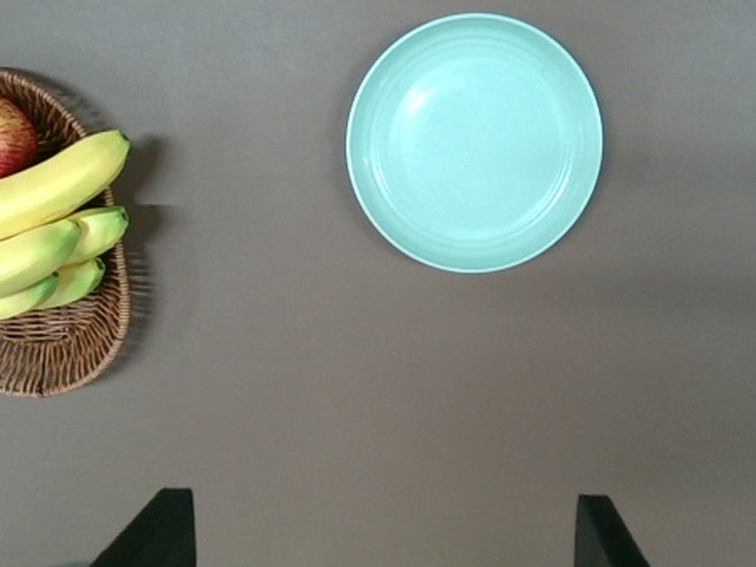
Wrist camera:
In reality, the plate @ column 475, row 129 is 19.9 cm wide.
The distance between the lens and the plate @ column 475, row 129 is 52.1 cm.
